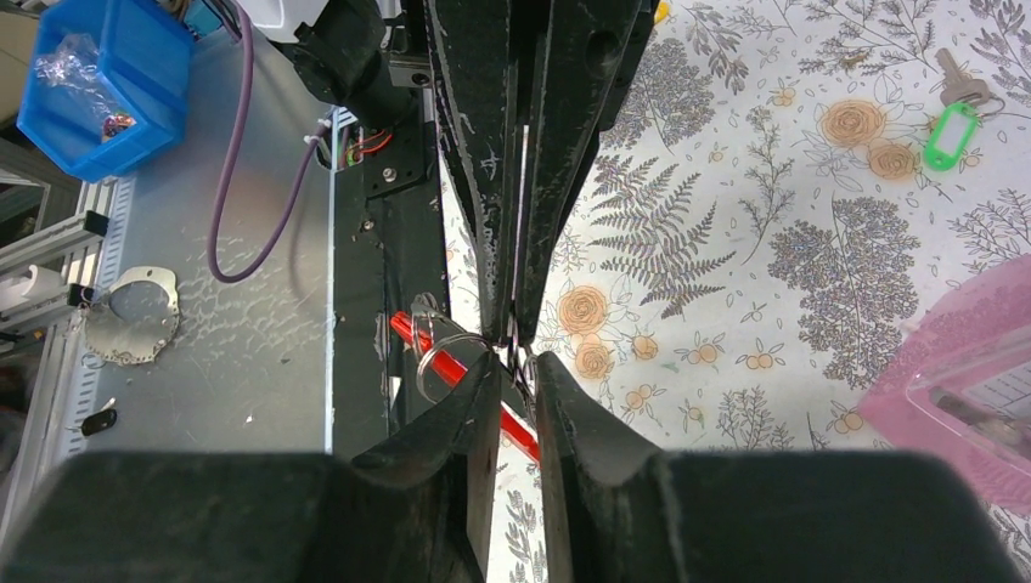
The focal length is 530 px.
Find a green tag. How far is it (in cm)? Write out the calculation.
Pixel: (957, 122)
Endpoints: (934, 169), (967, 103)
Size in pixels = sqrt((967 - 934)^2 + (169 - 103)^2) = 74 px
Physical size ≈ 5.1 cm
Distance = focal length * physical size / size in pixels = 530 * 5.1 / 74 = 36.5 cm
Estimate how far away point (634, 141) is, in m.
0.441
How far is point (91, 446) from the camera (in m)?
0.577
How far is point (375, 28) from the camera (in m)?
0.451
